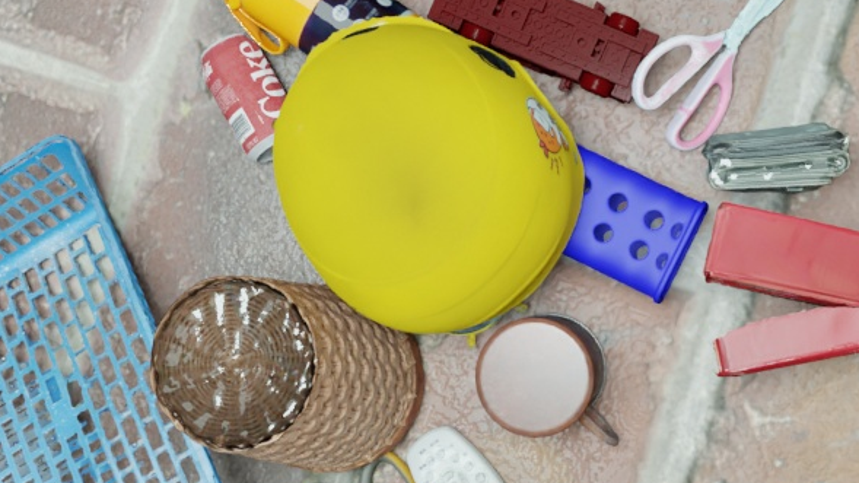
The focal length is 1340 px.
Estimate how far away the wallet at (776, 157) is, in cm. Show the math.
Opposite edges: (707, 169), (849, 152)
Physical size ≈ 10.3 cm
Size in the image = √((849 − 707)² + (169 − 152)²) = 143 px
Distance = focal length × physical size / size in the image = 1340 × 10.3 / 143 = 96.5 cm
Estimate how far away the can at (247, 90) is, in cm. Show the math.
Opposite edges: (208, 46), (269, 159)
Physical size ≈ 10.4 cm
Size in the image = √((269 − 208)² + (159 − 46)²) = 128 px
Distance = focal length × physical size / size in the image = 1340 × 10.4 / 128 = 108.9 cm
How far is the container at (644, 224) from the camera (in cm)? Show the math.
Opposite edges: (580, 154), (707, 211)
Physical size ≈ 10.6 cm
Size in the image = √((707 − 580)² + (211 − 154)²) = 139 px
Distance = focal length × physical size / size in the image = 1340 × 10.6 / 139 = 102.2 cm
